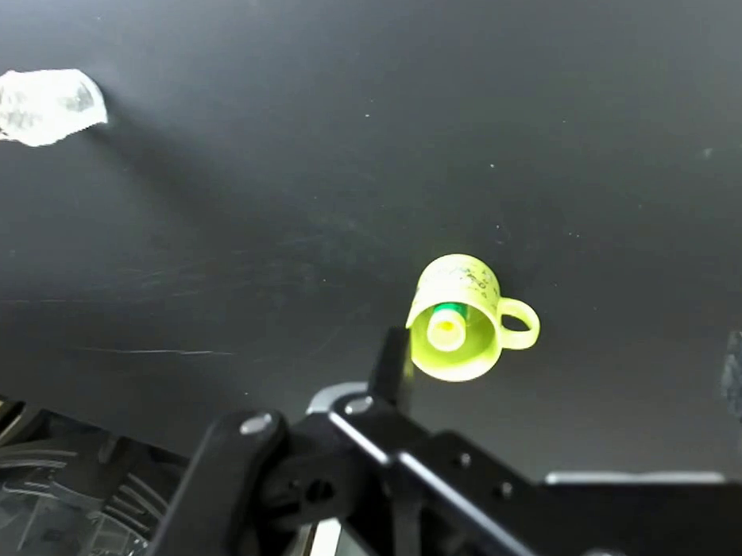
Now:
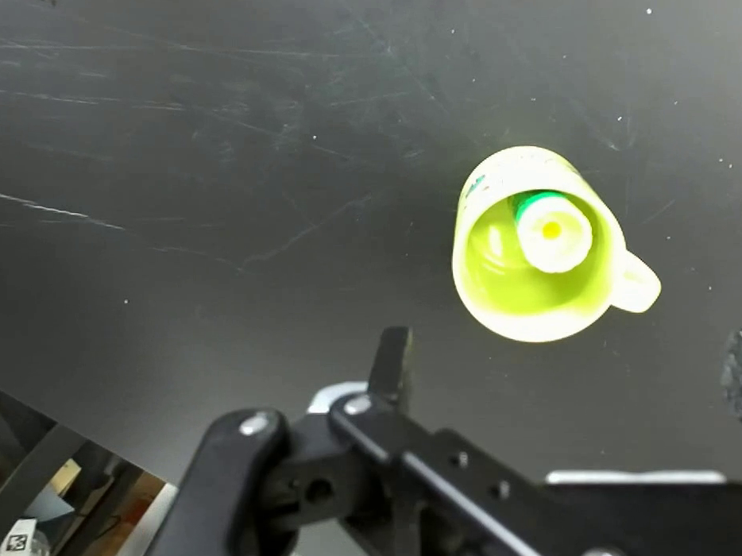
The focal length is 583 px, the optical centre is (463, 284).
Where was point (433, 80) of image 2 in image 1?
[381, 233]
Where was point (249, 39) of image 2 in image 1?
[273, 238]
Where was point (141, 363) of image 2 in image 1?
hidden
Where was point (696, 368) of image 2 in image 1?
[607, 358]
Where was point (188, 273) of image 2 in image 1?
[276, 370]
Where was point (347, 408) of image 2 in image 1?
on the gripper
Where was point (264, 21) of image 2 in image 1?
[279, 227]
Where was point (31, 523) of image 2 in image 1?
hidden
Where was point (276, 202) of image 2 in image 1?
[314, 320]
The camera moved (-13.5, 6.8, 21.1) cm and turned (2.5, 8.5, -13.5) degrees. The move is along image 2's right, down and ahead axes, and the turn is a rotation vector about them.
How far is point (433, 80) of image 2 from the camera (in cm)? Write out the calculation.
In image 1: (381, 233)
Lens distortion: small
Without the rotation = (381, 233) rotated by (-2.5, -8.5, 13.5) degrees = (303, 229)
Disparity in y = 229 - 80 = 149 px
Pixels from centre = 229 - 284 = -55 px
Depth = (focal length × move down - pixels from centre × move ahead) / disparity = (583 × 6.8 - (-55) × 21.1) / 149 = (3964.4 - (-1160.5)) / 149 = 5124.9 / 149 = 34.4 cm
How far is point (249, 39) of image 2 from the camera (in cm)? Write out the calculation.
In image 1: (273, 238)
Lens distortion: small
Without the rotation = (273, 238) rotated by (-2.5, -8.5, 13.5) degrees = (188, 205)
Disparity in y = 205 - 39 = 166 px
Pixels from centre = 205 - 284 = -79 px
Depth = (focal length × move down - pixels from centre × move ahead) / disparity = (583 × 6.8 - (-79) × 21.1) / 166 = (3964.4 - (-1666.9)) / 166 = 5631.3 / 166 = 33.9 cm
